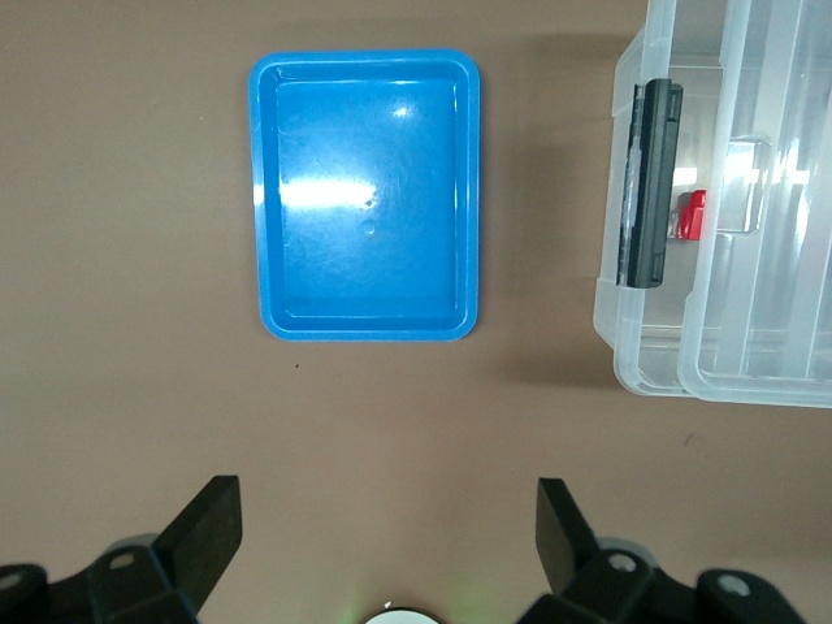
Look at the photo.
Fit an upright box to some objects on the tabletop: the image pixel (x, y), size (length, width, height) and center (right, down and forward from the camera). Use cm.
1. blue plastic tray: [367, 164]; [32.7, 26.2, 2.9]; [-5.8, -13.0, 60.3] cm

